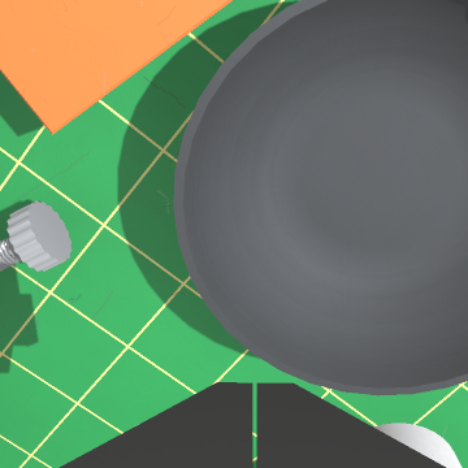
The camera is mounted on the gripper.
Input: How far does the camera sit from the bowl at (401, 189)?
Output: 228 millimeters.
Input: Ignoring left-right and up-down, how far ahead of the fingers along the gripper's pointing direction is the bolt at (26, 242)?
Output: 115 millimeters.
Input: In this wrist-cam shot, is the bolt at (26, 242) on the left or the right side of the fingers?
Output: Left.
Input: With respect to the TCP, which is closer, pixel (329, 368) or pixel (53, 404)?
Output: Pixel (329, 368).
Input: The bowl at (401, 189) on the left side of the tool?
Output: Nope.
